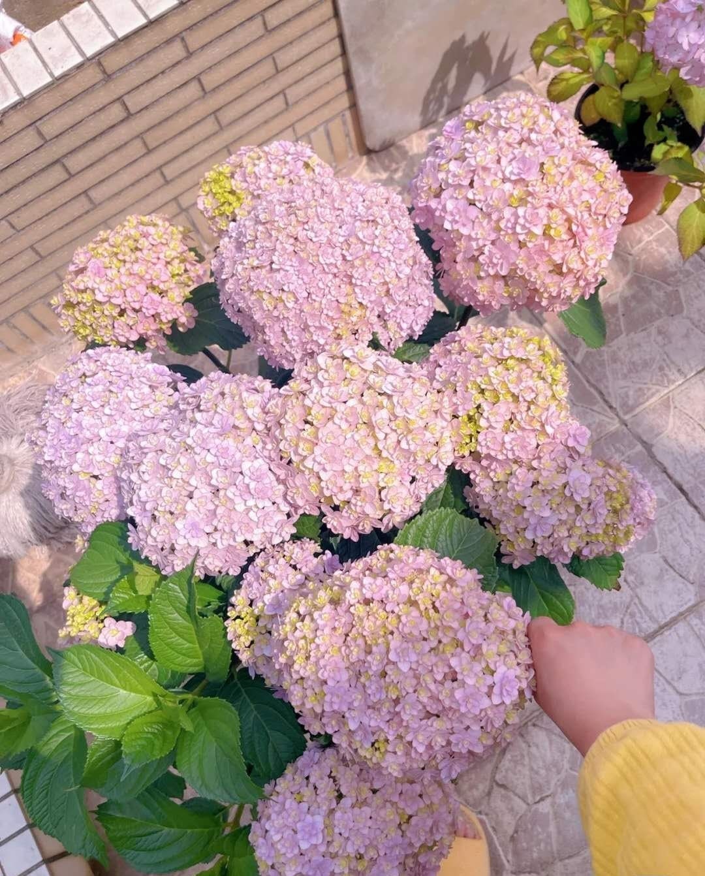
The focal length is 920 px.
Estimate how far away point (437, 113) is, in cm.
155.2
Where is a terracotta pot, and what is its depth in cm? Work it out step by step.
Pixel: (643, 192)
Edge pixels: (638, 220), (646, 171)
Apparent span = √((646 - 638)² + (220 - 171)²) = 50 px
Real span ≈ 7.3 cm
Distance from the camera = focal length · real span / apparent span = 920 · 7.3 / 50 = 134.3 cm
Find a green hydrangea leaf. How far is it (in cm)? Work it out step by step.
Pixel: (61, 791)
Edge pixels: (49, 728), (76, 854)
Apparent span = √((76 - 49)² + (854 - 728)²) = 129 px
Real span ≈ 10.1 cm
Distance from the camera = focal length · real span / apparent span = 920 · 10.1 / 129 = 72.0 cm
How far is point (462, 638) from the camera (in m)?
0.631
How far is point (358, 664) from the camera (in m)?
0.642
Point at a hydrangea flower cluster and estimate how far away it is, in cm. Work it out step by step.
Pixel: (405, 660)
Edge pixels: (236, 642), (531, 687)
Apparent span = √((531 - 236)² + (687 - 642)²) = 298 px
Real span ≈ 20.7 cm
Distance from the camera = focal length · real span / apparent span = 920 · 20.7 / 298 = 63.9 cm
